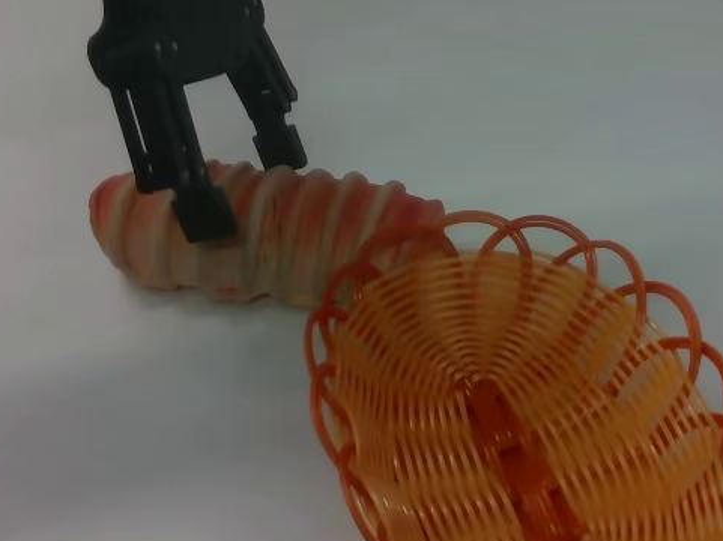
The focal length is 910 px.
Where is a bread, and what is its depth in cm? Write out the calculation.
Pixel: (338, 227)
Opposite edges: (256, 299), (269, 172)
Apparent size = sqrt((269 - 256)^2 + (299 - 172)^2) = 128 px
True size ≈ 5.3 cm
Distance = focal length * true size / apparent size = 910 * 5.3 / 128 = 37.7 cm
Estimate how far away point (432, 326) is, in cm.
32.5
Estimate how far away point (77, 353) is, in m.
0.352
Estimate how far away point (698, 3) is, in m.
0.608
